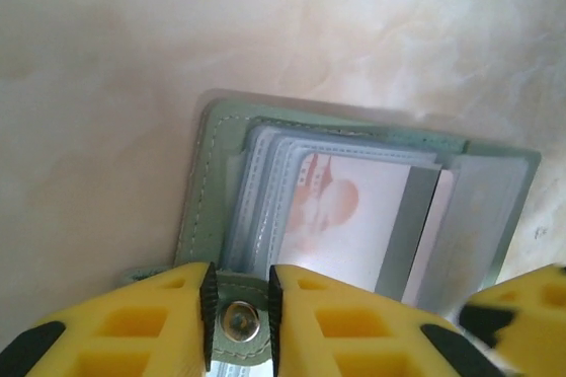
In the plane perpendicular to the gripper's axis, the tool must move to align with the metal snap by 0.1 cm left and 1.3 cm down.
